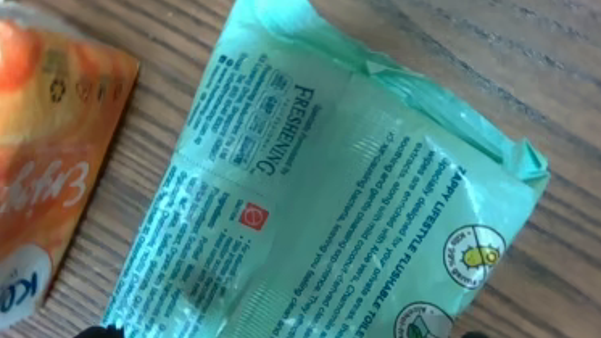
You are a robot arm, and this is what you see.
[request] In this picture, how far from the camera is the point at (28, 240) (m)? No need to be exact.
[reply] about 0.12 m
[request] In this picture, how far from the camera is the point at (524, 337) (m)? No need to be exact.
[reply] about 0.13 m
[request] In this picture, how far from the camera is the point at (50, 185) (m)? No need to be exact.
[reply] about 0.11 m
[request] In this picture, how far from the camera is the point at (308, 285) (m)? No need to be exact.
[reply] about 0.11 m
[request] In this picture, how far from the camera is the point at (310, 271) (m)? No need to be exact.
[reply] about 0.11 m
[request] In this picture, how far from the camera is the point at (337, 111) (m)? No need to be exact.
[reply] about 0.10 m
